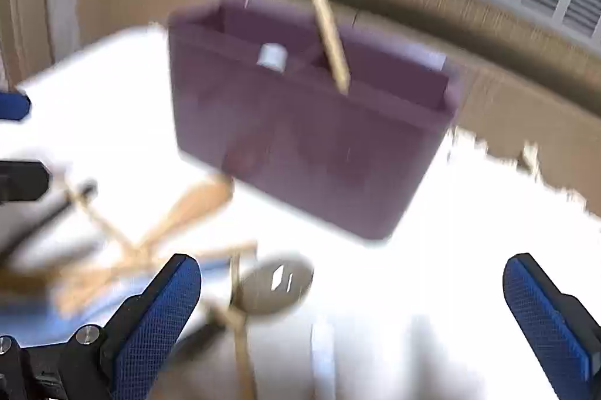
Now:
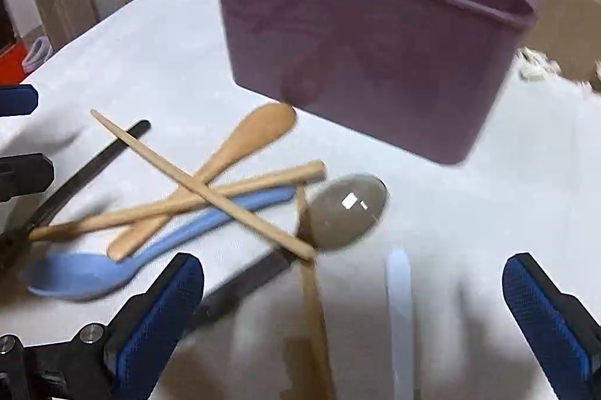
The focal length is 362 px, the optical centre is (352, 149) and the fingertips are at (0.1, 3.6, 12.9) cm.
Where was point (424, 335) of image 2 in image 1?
[348, 398]
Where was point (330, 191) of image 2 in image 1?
[261, 269]
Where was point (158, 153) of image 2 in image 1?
[103, 215]
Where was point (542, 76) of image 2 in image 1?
[469, 155]
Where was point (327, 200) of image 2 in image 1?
[257, 277]
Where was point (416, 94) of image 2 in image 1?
[343, 180]
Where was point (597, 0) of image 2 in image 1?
[528, 85]
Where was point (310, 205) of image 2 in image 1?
[242, 281]
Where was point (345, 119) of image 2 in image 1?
[281, 192]
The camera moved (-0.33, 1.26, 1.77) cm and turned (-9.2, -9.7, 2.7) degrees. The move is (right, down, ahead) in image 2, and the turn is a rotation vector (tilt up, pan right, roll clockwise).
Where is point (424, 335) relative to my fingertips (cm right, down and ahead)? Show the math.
Match in image 1: (348, 398)
Lens distortion: too large to triangulate
Estimated depth: about 14.4 cm
Right of the camera: about 3.2 cm
Down from the camera: about 8.3 cm
Offset = (right, down, depth) - fingertips = (3.2, 8.3, 14.4) - (0.1, 3.6, 12.9) = (3.1, 4.7, 1.5) cm
If I closed now, would that point be between the fingertips? no
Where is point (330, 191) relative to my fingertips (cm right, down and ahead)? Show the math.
Match in image 1: (261, 269)
Lens distortion: too large to triangulate
Estimated depth: about 17.9 cm
Right of the camera = (x - centre x) * depth / focal length = (330 - 352) * 17.9 / 362 = -1.1 cm
Down from the camera = (y - centre y) * depth / focal length = (191 - 149) * 17.9 / 362 = 2.1 cm
Offset = (right, down, depth) - fingertips = (-1.1, 2.1, 17.9) - (0.1, 3.6, 12.9) = (-1.2, -1.5, 5.0) cm
If I closed now, would that point be between the fingertips? no
